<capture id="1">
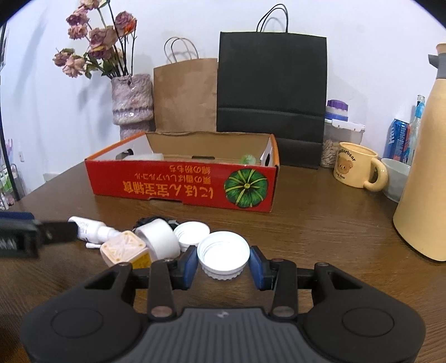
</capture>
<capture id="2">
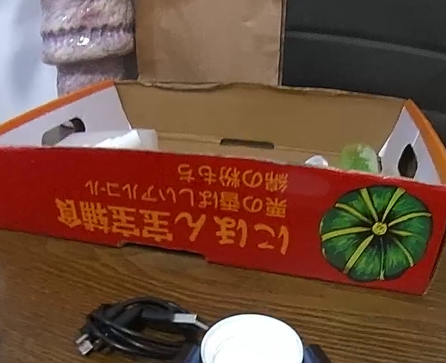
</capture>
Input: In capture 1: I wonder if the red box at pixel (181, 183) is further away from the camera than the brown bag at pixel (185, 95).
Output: no
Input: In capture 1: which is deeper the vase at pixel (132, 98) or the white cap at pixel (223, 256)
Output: It would be the vase.
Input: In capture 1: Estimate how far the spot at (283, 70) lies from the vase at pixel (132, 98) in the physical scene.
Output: 0.404 meters
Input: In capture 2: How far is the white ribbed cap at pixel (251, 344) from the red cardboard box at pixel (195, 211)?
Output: Estimated: 0.105 meters.
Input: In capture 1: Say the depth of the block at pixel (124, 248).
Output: 0.178 meters or so.
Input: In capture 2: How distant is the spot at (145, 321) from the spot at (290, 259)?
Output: They're about 0.088 meters apart.
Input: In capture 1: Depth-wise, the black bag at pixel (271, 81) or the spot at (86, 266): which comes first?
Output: That would be the spot at (86, 266).
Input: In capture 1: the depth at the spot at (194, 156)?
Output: About 0.510 meters from the camera.
